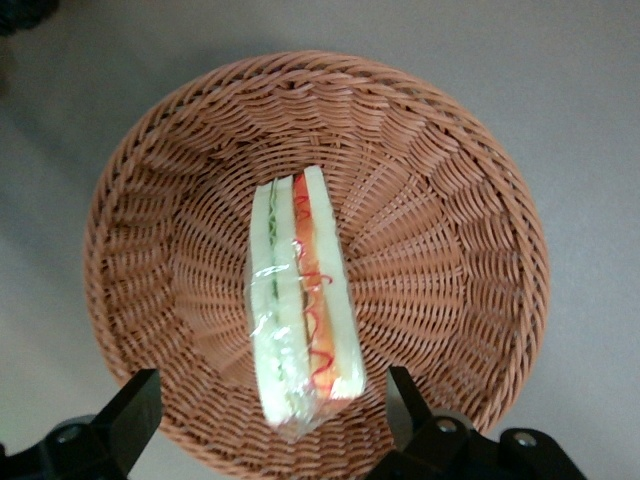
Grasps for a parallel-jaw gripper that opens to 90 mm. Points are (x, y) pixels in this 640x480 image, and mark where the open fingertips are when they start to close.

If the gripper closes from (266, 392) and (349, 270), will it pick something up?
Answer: No

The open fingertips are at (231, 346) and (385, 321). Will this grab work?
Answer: Yes

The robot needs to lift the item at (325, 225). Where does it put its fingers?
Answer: [[231, 344], [378, 320]]

